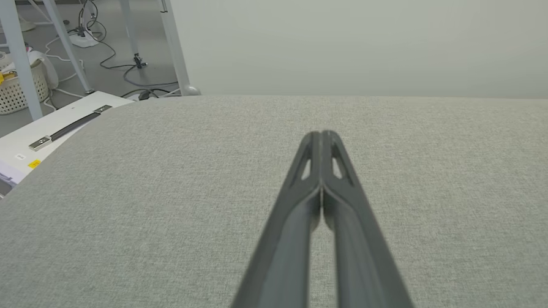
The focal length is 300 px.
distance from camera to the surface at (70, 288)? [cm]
roughly 24cm
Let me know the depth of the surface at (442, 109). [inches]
roughly 15in
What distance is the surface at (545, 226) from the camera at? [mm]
roughly 229mm
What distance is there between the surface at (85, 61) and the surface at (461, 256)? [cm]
roughly 173cm
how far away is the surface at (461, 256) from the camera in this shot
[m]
roughly 0.22m
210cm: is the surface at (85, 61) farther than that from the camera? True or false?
false
